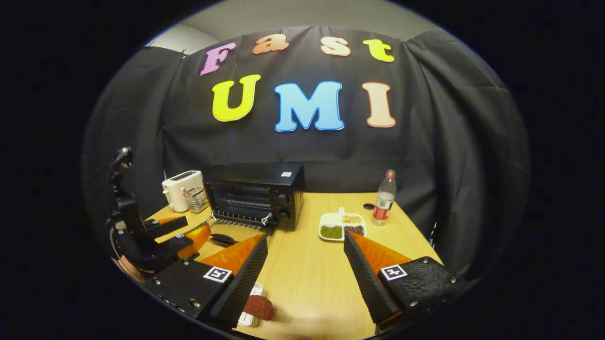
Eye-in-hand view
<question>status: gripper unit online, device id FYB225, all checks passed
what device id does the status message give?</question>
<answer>the device id is FYB225.</answer>
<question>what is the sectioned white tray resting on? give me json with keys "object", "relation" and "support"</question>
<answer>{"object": "sectioned white tray", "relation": "on", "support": "wooden table"}</answer>
<question>Would the plastic bottle seen at column 384, row 194 be farther from the viewpoint than the point seen at column 307, row 284? True or false?</question>
<answer>True.</answer>
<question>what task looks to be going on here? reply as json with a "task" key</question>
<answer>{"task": "unclear, but the open gripper seems to be reaching over a table with kitchen items on it"}</answer>
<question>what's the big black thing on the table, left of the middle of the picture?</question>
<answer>it's a black toaster oven.</answer>
